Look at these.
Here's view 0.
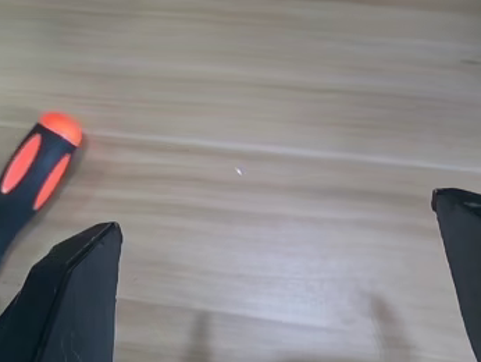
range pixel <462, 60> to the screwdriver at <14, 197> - 23 centimetres
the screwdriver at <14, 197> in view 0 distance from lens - 25 centimetres
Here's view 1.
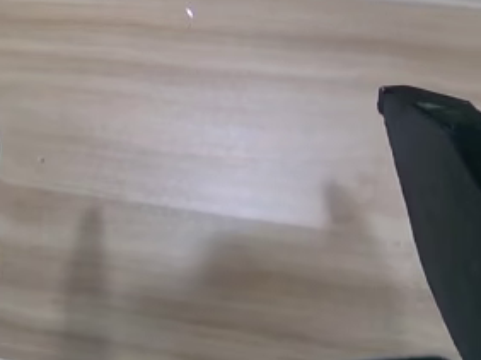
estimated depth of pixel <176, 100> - 23 centimetres
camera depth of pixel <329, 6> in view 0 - 30 centimetres
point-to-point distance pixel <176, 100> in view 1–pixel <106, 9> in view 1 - 4 centimetres
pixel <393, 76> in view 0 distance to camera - 29 centimetres
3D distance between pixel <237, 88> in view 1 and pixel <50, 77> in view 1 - 7 centimetres
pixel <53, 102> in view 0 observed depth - 29 centimetres
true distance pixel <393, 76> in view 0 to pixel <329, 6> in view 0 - 5 centimetres
